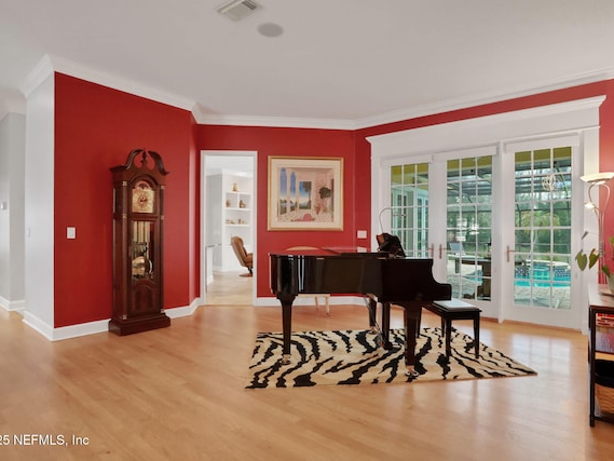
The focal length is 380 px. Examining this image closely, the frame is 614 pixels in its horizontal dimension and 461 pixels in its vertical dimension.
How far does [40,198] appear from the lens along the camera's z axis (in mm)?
4146

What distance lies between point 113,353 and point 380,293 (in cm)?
248

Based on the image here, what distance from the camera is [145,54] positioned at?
3.73 meters

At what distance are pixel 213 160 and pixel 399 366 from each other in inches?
258

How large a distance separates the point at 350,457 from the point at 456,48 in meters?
3.50

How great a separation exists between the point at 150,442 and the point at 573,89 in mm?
5129

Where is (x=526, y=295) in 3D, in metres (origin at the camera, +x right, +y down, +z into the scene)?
(2.66, 0.79, 4.54)

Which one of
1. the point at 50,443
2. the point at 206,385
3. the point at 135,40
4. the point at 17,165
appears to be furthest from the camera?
the point at 17,165

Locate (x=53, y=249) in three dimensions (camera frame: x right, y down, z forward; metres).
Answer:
(-2.57, 0.20, 3.90)

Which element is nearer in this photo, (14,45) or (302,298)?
(14,45)

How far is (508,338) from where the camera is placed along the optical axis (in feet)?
13.0

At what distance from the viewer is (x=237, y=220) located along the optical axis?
400 inches

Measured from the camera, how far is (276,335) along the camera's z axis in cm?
408

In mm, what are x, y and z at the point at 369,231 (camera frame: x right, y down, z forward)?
(953, 16, 5727)

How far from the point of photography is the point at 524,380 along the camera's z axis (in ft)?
9.40

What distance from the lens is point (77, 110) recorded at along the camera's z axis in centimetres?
404

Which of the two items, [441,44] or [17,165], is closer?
[441,44]

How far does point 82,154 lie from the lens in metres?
4.08

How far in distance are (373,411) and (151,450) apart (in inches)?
51.2

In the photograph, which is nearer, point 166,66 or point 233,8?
point 233,8

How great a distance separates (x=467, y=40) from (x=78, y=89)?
12.9ft

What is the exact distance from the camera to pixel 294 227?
577cm

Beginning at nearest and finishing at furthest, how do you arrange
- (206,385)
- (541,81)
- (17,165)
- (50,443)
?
(50,443) → (206,385) → (541,81) → (17,165)
